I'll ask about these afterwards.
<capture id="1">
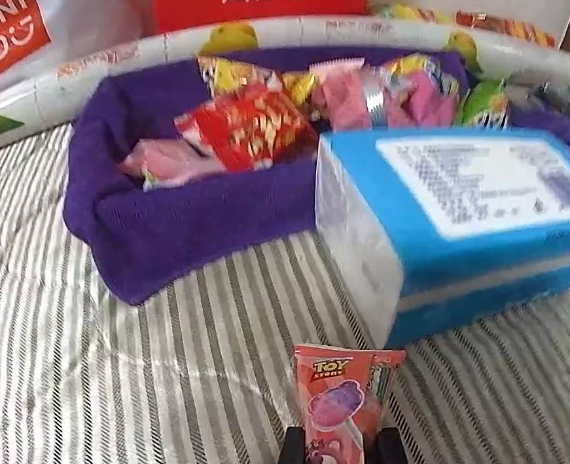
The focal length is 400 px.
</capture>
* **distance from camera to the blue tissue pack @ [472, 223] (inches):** 5.6
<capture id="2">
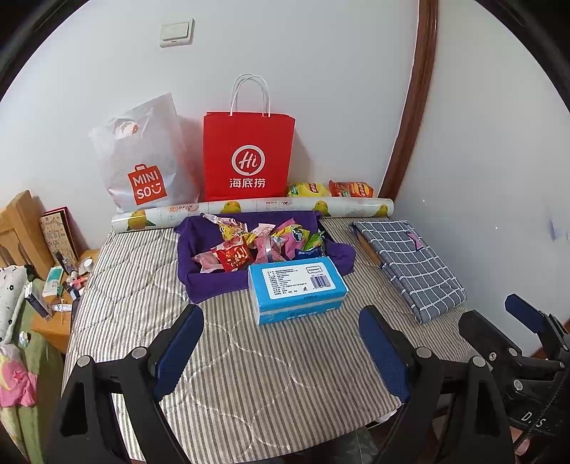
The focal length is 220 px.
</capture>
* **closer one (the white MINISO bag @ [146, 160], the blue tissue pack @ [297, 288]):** blue tissue pack
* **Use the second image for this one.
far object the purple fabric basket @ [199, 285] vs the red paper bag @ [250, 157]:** red paper bag
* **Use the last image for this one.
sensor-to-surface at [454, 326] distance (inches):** 14.6
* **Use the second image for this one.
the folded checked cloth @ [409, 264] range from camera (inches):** 19.3
